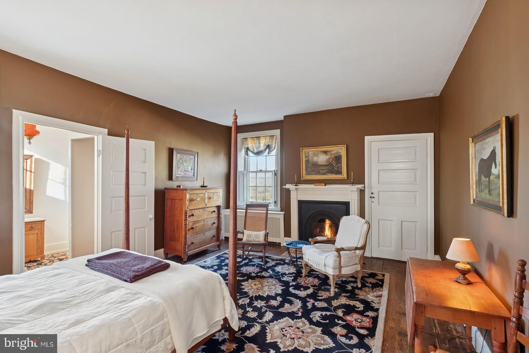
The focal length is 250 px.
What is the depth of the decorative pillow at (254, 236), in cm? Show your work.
Opposite edges: (243, 235), (265, 236)
True size ≈ 36.1 cm
Size in the image = √((265 − 243)² + (236 − 235)²) = 22 px
Distance = focal length × true size ÷ size in the image = 250 × 36.1 ÷ 22 = 410.2 cm
